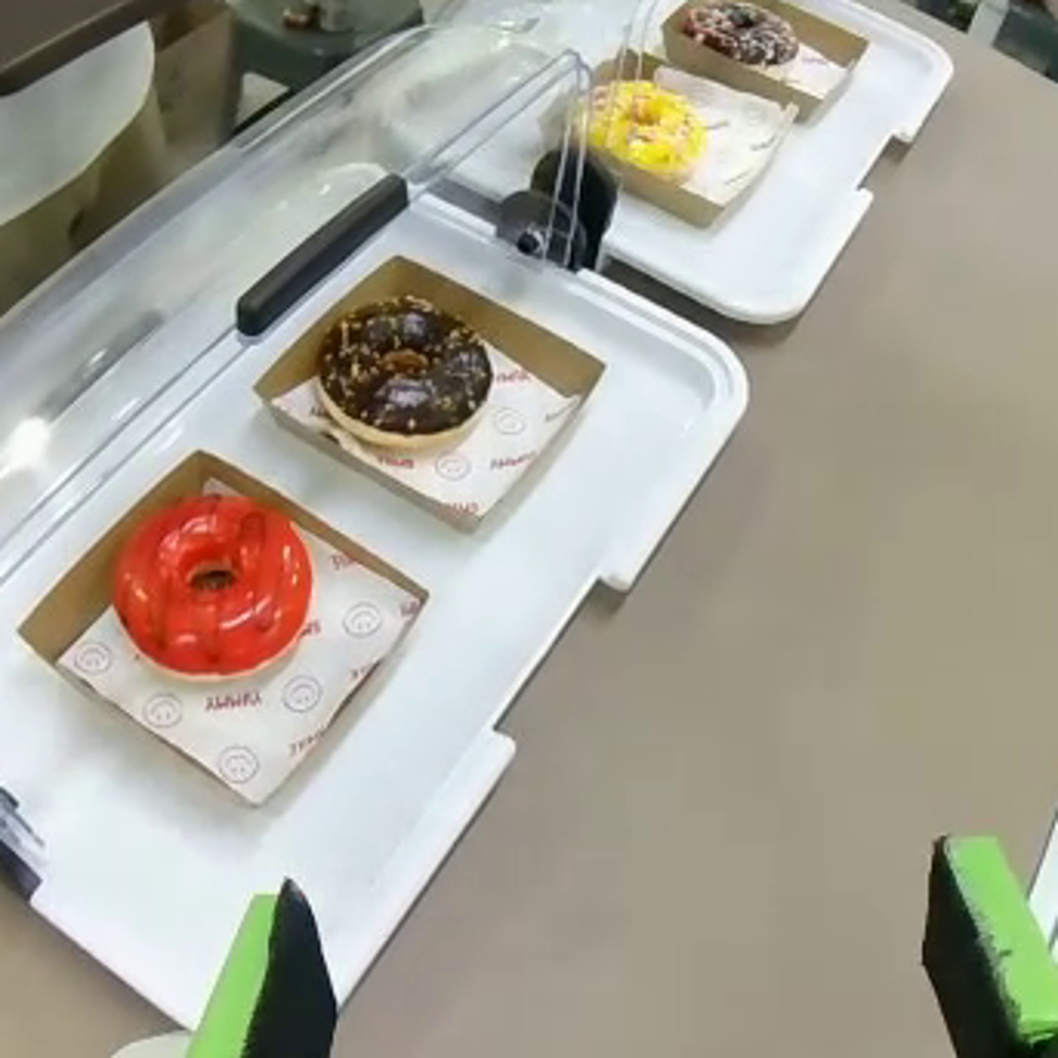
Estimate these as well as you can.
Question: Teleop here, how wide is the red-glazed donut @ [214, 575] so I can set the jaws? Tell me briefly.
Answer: It's about 8.9 cm across.

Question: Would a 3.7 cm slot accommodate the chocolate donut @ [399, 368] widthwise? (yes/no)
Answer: no

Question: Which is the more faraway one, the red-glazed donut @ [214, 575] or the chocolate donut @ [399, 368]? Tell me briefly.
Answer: The chocolate donut is farther.

